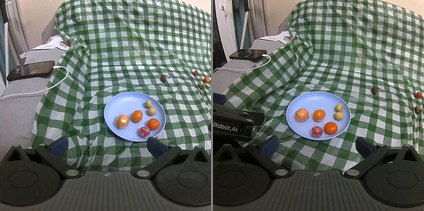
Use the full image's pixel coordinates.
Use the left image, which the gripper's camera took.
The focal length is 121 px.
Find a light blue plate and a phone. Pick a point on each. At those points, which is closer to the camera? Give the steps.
Light blue plate: at (125, 100), depth: about 43.0 cm
Phone: at (30, 70), depth: about 29.9 cm
Comparison: 29.9 < 43.0
Closer: phone
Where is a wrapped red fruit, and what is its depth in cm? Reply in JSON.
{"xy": [144, 132], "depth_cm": 32.5}
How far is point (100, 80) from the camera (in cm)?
52.4
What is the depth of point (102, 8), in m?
0.501
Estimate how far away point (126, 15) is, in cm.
53.2
